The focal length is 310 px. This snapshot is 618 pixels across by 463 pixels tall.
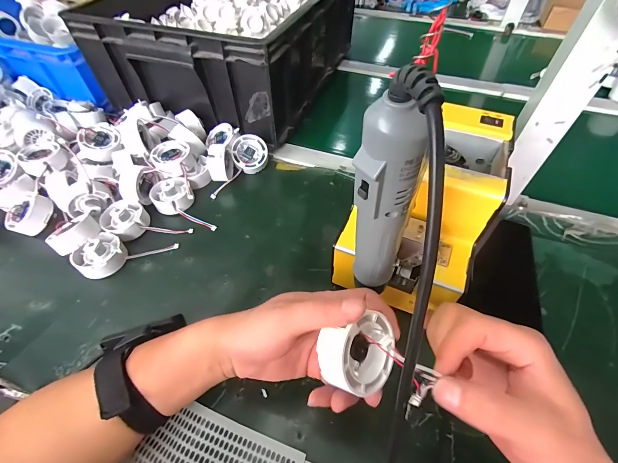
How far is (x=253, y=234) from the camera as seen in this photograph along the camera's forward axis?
42.0cm

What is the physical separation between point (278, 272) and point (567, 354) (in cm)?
31.3

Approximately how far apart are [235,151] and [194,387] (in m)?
0.34

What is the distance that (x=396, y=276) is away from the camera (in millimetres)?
304

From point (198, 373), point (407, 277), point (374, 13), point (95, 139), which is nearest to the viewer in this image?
point (198, 373)

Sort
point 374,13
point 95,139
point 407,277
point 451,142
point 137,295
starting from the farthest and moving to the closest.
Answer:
point 374,13 > point 95,139 > point 137,295 > point 451,142 > point 407,277

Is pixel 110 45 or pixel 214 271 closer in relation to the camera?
pixel 214 271

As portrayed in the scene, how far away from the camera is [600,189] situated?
0.86 metres

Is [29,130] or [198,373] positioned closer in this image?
[198,373]

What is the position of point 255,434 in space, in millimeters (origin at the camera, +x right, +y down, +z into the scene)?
(-47, 180, 276)

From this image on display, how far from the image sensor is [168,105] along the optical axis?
545mm

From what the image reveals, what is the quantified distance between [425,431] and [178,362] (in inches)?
8.62

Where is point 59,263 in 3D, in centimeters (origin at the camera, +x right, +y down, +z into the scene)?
(-33.9, 4.4, 42.5)

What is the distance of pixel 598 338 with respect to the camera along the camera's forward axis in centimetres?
32.6

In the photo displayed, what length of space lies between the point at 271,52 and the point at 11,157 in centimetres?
41.8

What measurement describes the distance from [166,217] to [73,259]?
4.68 inches

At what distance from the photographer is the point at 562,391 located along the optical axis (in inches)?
6.92

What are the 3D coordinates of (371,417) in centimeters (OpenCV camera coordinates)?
(5.6, 16.8, 28.2)

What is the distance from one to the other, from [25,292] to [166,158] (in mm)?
243

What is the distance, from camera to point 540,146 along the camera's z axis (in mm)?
351

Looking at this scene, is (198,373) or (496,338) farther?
(198,373)

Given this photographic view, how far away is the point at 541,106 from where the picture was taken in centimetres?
32.3

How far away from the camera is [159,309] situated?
35.8cm
